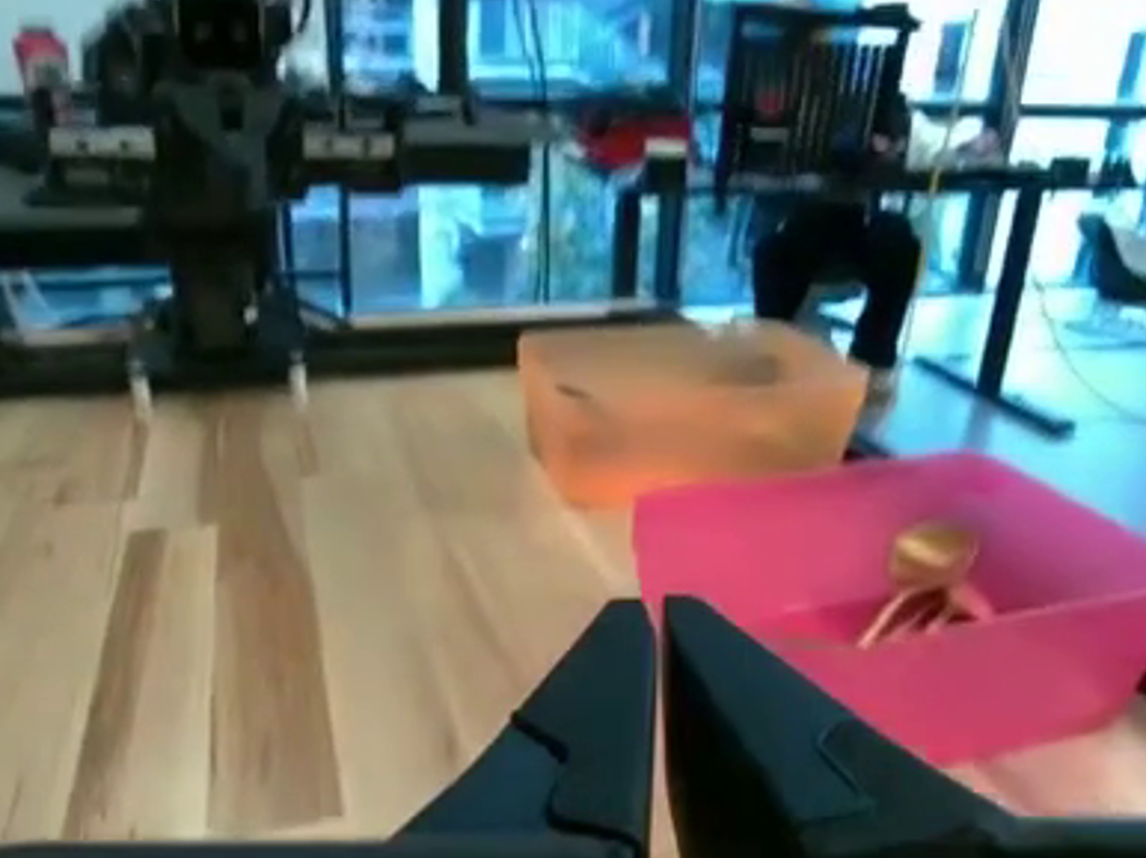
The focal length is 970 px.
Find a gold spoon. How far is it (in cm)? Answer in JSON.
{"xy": [939, 544], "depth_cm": 43.3}
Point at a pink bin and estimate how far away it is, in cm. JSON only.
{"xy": [999, 684], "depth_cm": 33.7}
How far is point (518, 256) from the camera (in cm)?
361.0
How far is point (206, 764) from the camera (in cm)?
34.3
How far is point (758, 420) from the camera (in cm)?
54.2
